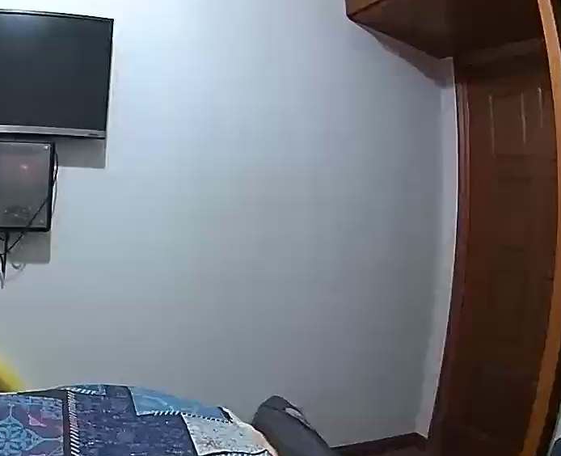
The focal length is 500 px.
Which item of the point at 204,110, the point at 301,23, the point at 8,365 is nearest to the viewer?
the point at 8,365

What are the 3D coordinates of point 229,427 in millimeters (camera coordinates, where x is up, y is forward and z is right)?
(-371, 875, -88)

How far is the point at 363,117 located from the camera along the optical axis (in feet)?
7.228

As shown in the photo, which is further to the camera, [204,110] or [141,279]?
[204,110]

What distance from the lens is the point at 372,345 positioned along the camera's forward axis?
222.9cm

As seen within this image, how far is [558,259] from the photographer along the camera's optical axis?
1278mm

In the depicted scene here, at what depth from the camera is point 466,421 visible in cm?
218.9

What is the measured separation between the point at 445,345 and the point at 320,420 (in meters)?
0.795

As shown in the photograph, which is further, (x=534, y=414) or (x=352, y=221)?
(x=352, y=221)

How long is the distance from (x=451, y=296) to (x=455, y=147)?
2.481 feet

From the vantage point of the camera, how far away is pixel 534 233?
2.040 meters

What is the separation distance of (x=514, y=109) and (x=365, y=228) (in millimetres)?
973

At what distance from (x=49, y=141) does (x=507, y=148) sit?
77.63 inches

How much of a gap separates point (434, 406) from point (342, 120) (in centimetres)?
146.3

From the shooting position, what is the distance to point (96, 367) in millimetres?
1552

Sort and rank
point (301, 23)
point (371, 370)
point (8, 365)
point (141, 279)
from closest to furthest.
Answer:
point (8, 365) < point (141, 279) < point (301, 23) < point (371, 370)

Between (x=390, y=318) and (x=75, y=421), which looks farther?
(x=390, y=318)

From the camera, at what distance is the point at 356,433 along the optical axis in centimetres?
221.0

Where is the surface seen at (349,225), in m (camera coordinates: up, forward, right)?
(0.020, 2.141, 0.300)

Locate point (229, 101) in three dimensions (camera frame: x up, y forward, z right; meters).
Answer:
(0.482, 1.845, -0.169)

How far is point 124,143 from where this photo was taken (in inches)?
63.93

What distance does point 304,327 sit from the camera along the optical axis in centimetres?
201.6

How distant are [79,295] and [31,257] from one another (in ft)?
0.677
